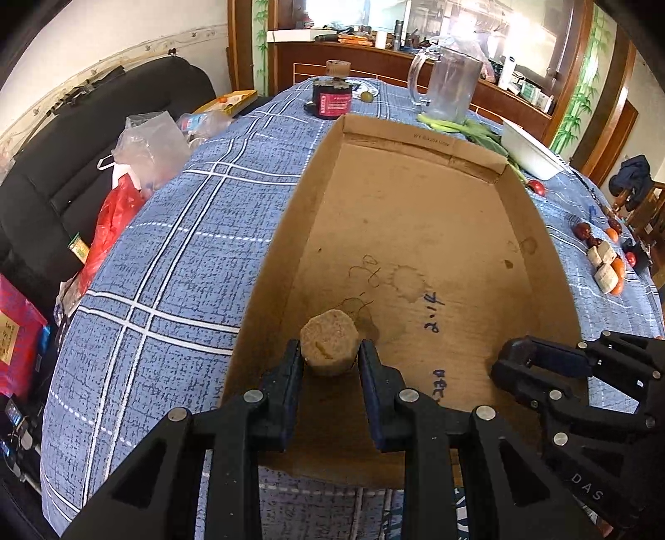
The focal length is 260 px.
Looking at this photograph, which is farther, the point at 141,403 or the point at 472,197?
the point at 472,197

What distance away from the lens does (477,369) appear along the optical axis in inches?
5.13

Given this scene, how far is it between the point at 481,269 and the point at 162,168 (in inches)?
25.96

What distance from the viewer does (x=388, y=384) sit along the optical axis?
8.7cm

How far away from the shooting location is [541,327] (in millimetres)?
148

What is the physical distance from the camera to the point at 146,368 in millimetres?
115

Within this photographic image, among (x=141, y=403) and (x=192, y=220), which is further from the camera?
(x=192, y=220)

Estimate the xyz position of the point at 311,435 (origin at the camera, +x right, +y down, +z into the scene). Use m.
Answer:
(-0.010, 0.077, 0.109)

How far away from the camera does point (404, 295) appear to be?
0.155 metres

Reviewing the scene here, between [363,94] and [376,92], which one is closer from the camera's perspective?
[363,94]

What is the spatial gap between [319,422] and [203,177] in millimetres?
222

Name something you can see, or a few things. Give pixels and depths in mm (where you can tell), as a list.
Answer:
- dark jar (332, 97): 284 mm
- shallow cardboard box (415, 199): 213 mm
- white bowl (531, 153): 266 mm
- glass pitcher (449, 83)
- tan banana chunk (328, 342): 105 mm
- small green fruit (366, 96): 370 mm

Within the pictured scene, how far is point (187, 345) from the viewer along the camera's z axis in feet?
0.423

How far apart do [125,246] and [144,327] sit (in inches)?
3.05

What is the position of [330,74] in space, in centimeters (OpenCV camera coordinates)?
(-0.1, -27.4, 25.9)

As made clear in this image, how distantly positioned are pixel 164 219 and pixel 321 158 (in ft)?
0.460

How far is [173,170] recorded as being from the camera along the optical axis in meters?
0.513

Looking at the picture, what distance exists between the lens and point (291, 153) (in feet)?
0.795
